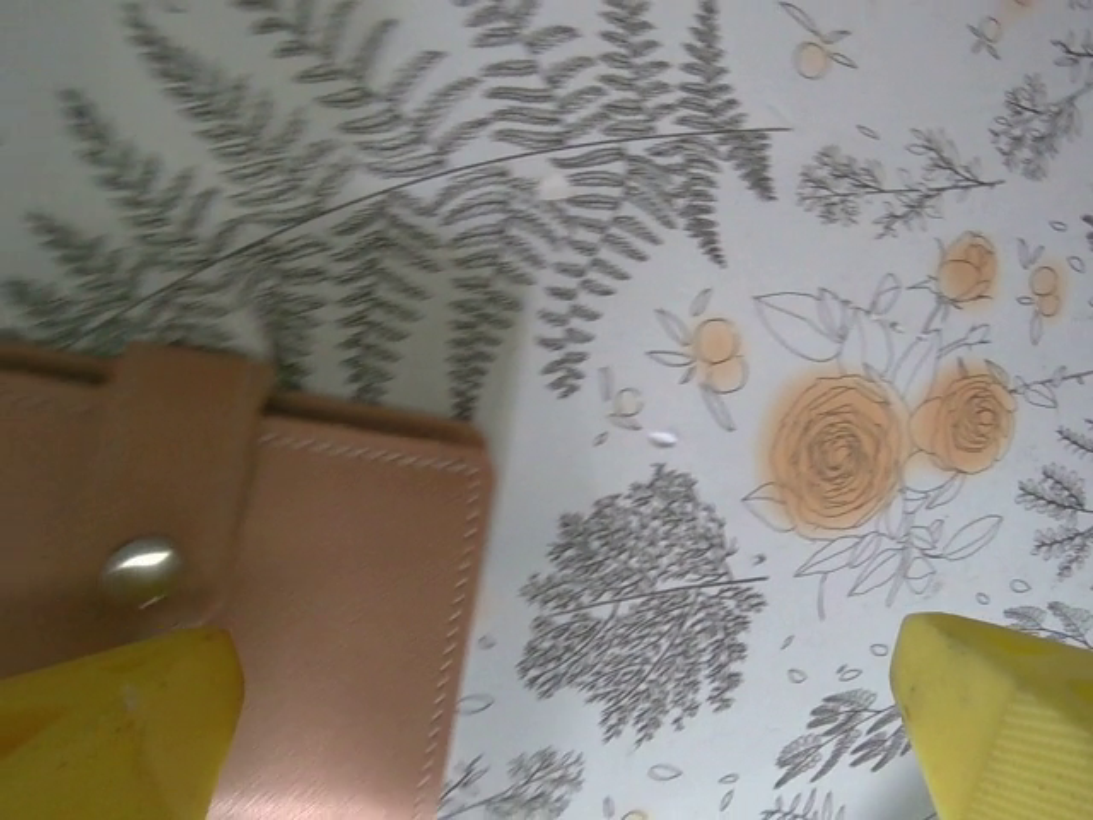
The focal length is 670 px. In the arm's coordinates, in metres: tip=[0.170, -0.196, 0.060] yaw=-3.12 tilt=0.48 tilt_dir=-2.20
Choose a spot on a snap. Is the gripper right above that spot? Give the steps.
Snap: pixel (142, 573)
Where the gripper would land: (493, 559)
Error right in the image ≈ -0.059 m
Error up in the image ≈ 0.010 m (measured parallel to the ground, though from here the point appears below the landing spot)
Image right, in the arm's axes = (cos(yaw), sin(yaw)) = (cos(-3.12), sin(-3.12)) = (-1.000, -0.022)
Image up, in the arm's axes = (-sin(yaw), cos(yaw)) = (0.022, -1.000)
Move = error right × image right + error up × image up = -0.059 × (-1.000, -0.022) + 0.010 × (0.022, -1.000) = (0.059, -0.009) m
Target = tip + move = (0.170, -0.196) + (0.059, -0.009) = (0.229, -0.205) m
Distance to move = √(0.059² + (-0.009)²) = 0.060 m
Lined up (within 0.02 m)? 0.060 ≥ 0.02, so no
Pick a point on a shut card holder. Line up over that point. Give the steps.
Shut card holder: pixel (327, 583)
Where the gripper would land: (493, 559)
Error right in the image ≈ -0.033 m
Error up in the image ≈ 0.004 m
Image right, in the arm's axes = (cos(yaw), sin(yaw)) = (cos(-3.12), sin(-3.12)) = (-1.000, -0.022)
Image up, in the arm's axes = (-sin(yaw), cos(yaw)) = (0.022, -1.000)
Move = error right × image right + error up × image up = -0.033 × (-1.000, -0.022) + 0.004 × (0.022, -1.000) = (0.033, -0.003) m
Target = tip + move = (0.170, -0.196) + (0.033, -0.003) = (0.203, -0.199) m
Distance to move = √(0.033² + (-0.003)²) = 0.033 m
Lined up before moving (within 0.02 m)? 0.033 ≥ 0.02, so no
